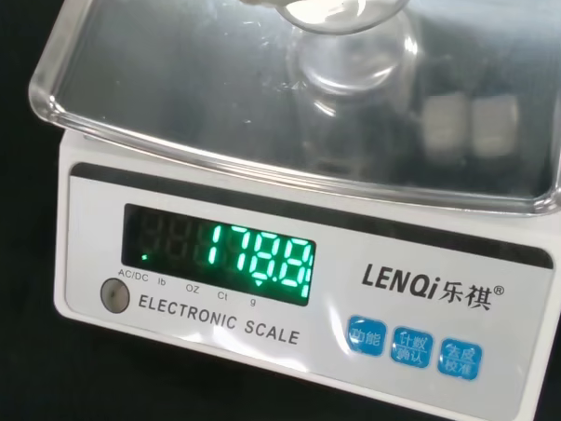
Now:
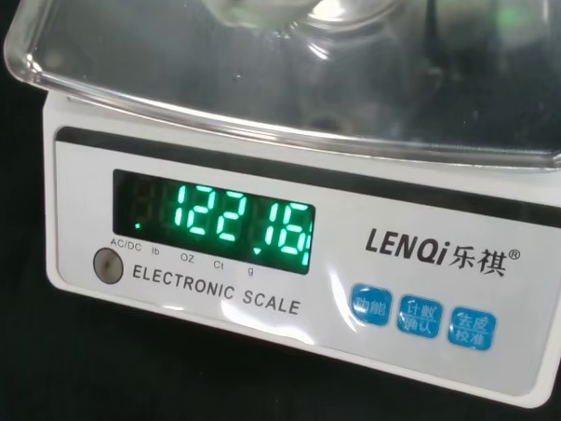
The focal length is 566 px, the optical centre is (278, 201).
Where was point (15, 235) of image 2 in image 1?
[21, 263]
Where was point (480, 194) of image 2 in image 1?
[468, 234]
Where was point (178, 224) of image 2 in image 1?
[184, 256]
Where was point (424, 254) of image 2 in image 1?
[416, 289]
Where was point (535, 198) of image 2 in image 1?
[518, 239]
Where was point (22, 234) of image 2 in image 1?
[28, 262]
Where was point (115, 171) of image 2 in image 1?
[127, 205]
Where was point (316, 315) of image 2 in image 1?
[314, 345]
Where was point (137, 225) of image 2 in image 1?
[144, 257]
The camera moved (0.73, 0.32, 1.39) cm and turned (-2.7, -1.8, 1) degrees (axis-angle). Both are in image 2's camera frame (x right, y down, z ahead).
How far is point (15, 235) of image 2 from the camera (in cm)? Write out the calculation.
In image 1: (21, 263)
Lens distortion: small
Corrected for the turn = (21, 263) rotated by (2.7, 1.8, -1) degrees = (44, 240)
Parallax in x = 44 - 15 = 29 px
Pixels from centre = 44 - 278 = -234 px
Depth = (focal length * move right - pixels from centre * move ahead) / parallax = (566 * 0.73 - (-234) * 1.39) / 29 = (413.18 - (-325.26)) / 29 = 738.44 / 29 = 25.5 cm
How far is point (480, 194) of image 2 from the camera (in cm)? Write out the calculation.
In image 1: (468, 234)
Lens distortion: small
Corrected for the turn = (468, 234) rotated by (2.7, 1.8, -1) degrees = (488, 204)
Parallax in y = 204 - 194 = 10 px
Pixels from centre = 204 - 201 = 3 px
Depth = (focal length * move down - pixels from centre * move ahead) / parallax = (566 * 0.32 - 3 * 1.39) / 10 = (181.12 - 4.17) / 10 = 176.95 / 10 = 17.7 cm
